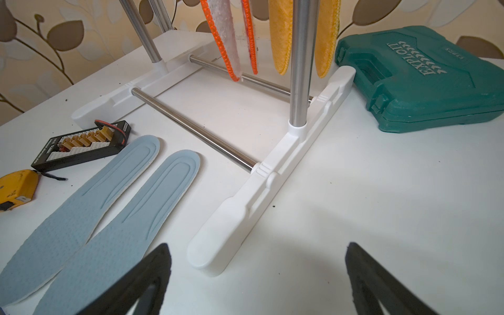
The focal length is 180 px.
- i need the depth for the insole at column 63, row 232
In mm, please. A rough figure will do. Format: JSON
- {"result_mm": 243}
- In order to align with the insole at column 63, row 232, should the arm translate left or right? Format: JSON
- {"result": "left"}
